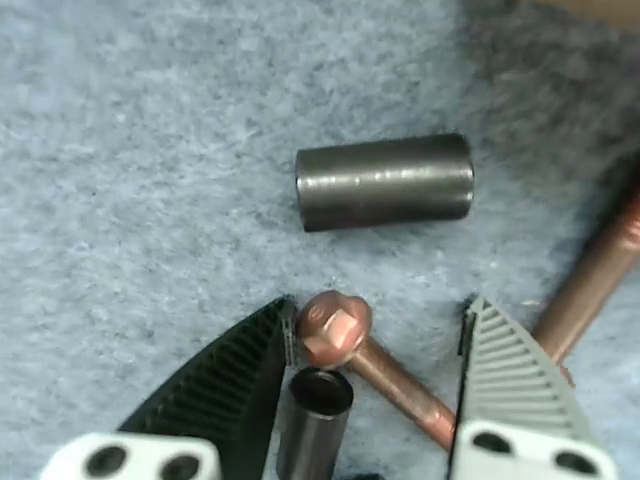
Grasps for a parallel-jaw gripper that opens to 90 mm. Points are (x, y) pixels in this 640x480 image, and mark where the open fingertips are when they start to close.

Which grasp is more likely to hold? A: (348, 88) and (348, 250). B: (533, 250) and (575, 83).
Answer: A

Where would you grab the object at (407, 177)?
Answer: [[373, 75], [386, 257]]

